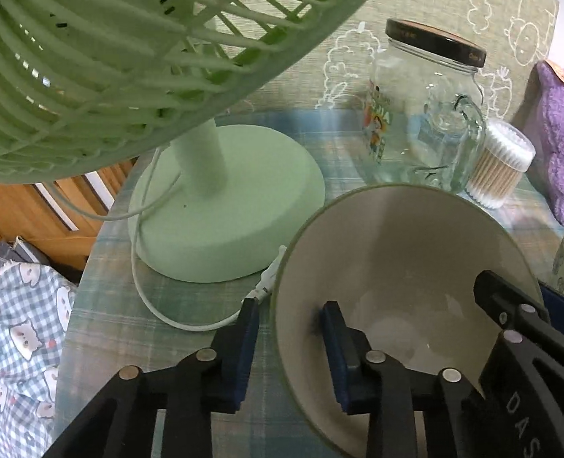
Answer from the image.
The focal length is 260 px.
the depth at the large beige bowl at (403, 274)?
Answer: 137 millimetres.
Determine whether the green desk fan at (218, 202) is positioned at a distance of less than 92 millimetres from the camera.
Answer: No.
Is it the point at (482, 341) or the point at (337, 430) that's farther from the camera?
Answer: The point at (482, 341).
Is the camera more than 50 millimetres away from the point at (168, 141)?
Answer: Yes.
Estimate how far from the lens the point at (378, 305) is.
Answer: 138 millimetres.
